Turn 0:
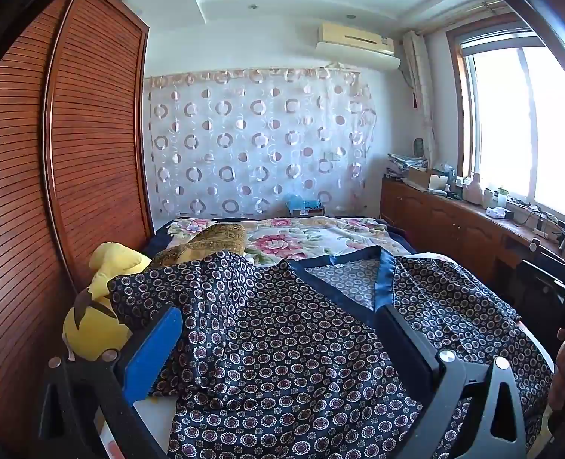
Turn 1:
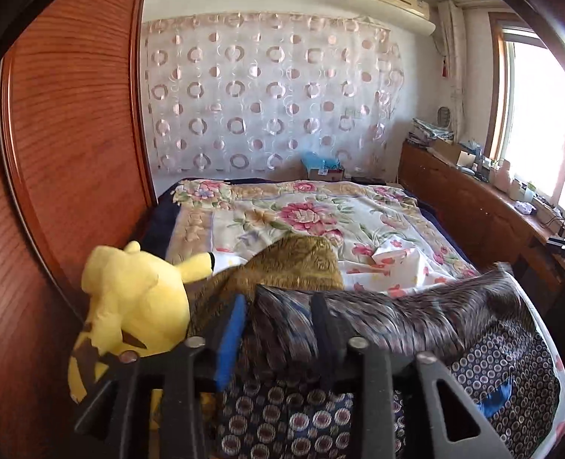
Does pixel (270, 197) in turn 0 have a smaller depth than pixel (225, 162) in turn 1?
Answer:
no
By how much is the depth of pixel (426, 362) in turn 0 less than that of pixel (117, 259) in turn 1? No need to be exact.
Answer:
25 cm
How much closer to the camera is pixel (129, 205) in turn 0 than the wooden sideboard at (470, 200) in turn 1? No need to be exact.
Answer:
25 cm
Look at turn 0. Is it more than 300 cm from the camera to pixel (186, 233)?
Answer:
no
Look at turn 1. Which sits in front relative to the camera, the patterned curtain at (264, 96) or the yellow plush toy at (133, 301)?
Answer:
the yellow plush toy
